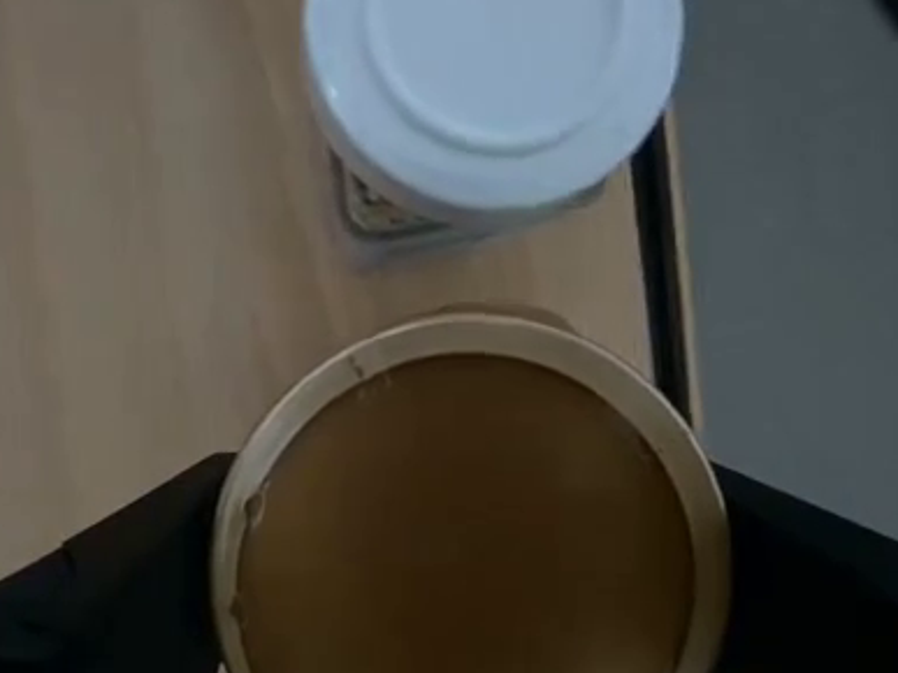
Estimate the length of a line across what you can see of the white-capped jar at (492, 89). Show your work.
True size: about 4.2 cm
Endpoints: (312, 89), (671, 89)
Size in the image = 671 - 312 = 359 px
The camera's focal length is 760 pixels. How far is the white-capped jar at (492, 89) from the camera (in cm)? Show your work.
Depth = focal length * true size / size in the image = 760 * 4.2 / 359 = 8.9 cm
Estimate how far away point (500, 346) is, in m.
0.083
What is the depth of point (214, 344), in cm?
19.2
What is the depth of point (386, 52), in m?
0.086
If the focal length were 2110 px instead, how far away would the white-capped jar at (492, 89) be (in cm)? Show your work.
Depth = focal length * true size / size in the image = 2110 * 4.2 / 359 = 24.7 cm
